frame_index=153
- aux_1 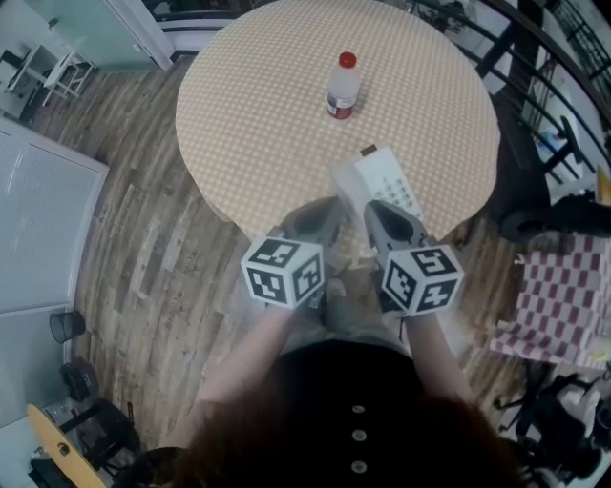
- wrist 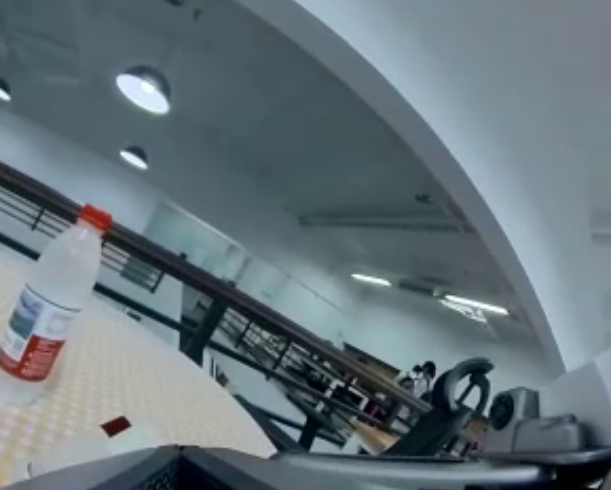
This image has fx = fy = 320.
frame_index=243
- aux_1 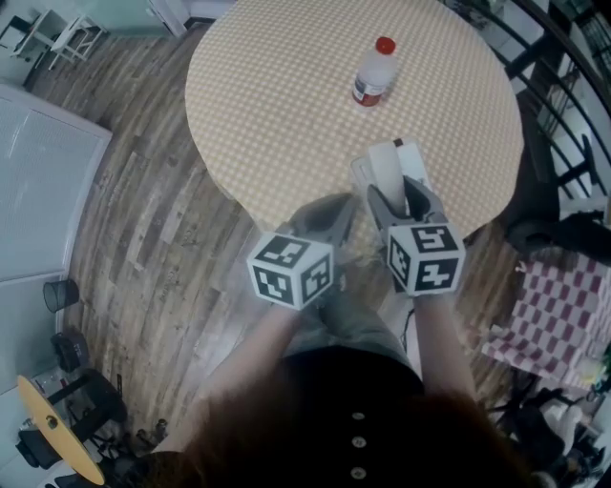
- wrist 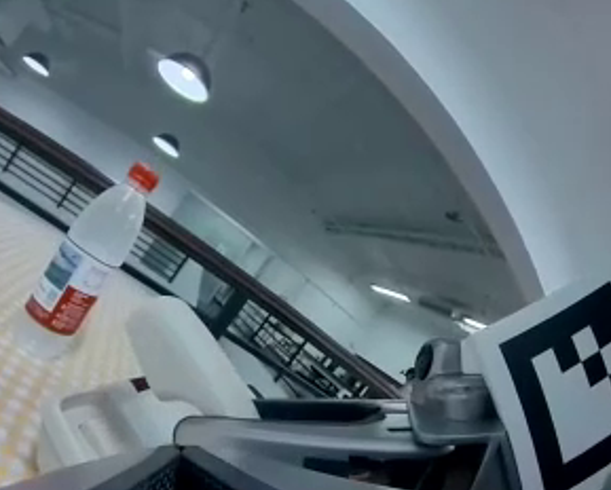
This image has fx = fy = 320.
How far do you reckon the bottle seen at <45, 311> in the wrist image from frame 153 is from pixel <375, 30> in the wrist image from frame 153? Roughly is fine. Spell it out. one hundred seventy-five centimetres
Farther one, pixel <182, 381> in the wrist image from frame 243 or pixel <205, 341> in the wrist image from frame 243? pixel <205, 341> in the wrist image from frame 243
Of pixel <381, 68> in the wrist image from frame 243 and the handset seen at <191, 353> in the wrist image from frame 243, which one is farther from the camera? pixel <381, 68> in the wrist image from frame 243
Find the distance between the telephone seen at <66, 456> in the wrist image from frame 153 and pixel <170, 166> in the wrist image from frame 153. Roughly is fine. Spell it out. five hundred forty-seven centimetres
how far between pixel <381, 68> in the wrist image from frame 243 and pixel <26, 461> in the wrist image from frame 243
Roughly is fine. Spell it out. one hundred seventy-seven centimetres
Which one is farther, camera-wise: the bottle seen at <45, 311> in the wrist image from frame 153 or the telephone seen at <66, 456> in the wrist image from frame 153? the bottle
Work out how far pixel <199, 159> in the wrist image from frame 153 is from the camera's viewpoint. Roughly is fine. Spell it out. five hundred nineteen centimetres
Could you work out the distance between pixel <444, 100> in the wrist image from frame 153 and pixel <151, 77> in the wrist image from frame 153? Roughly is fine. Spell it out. two hundred eight centimetres
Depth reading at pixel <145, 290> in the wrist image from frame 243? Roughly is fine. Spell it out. eighty-three centimetres
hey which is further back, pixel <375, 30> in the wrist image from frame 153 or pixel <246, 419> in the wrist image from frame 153 pixel <375, 30> in the wrist image from frame 153
